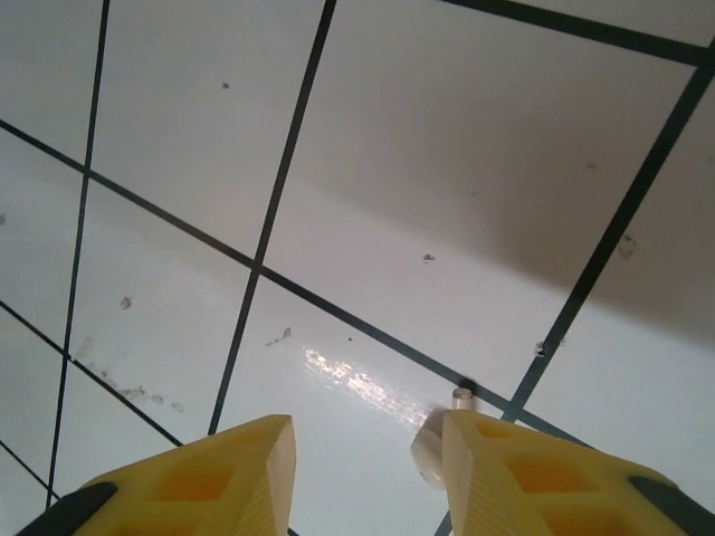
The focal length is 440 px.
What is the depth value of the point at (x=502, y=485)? approx. 6.1 cm
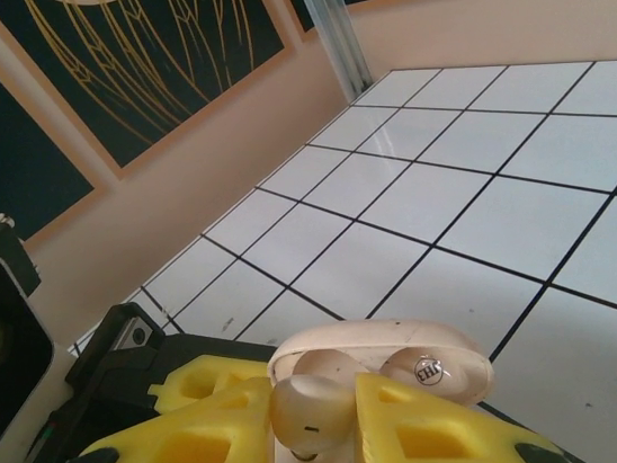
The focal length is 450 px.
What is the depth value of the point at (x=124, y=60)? approx. 56.0 cm
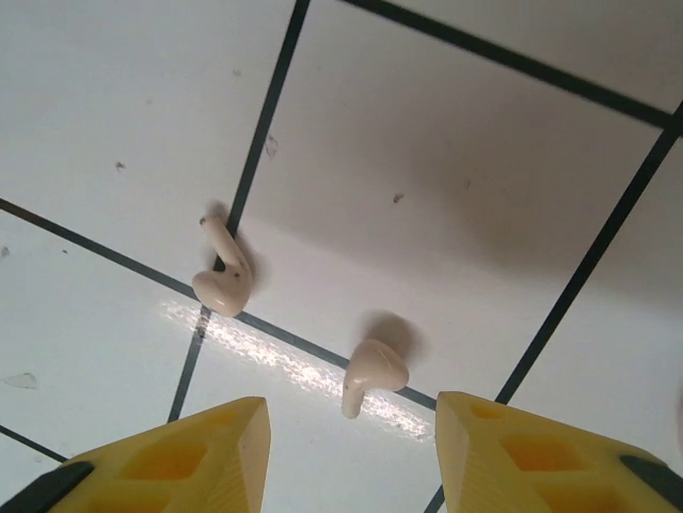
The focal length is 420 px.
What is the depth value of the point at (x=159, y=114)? approx. 12.8 cm
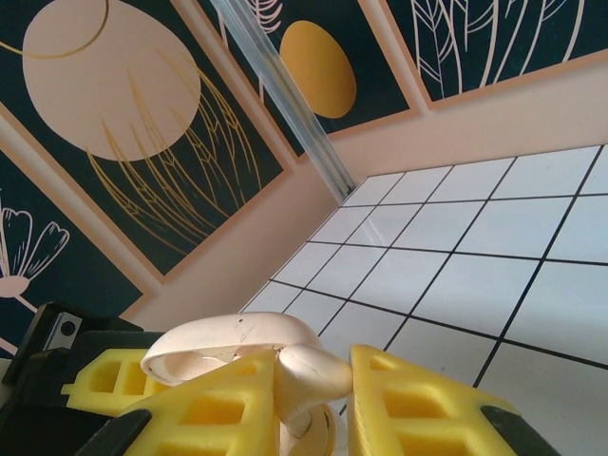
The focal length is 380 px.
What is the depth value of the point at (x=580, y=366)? approx. 26.8 cm
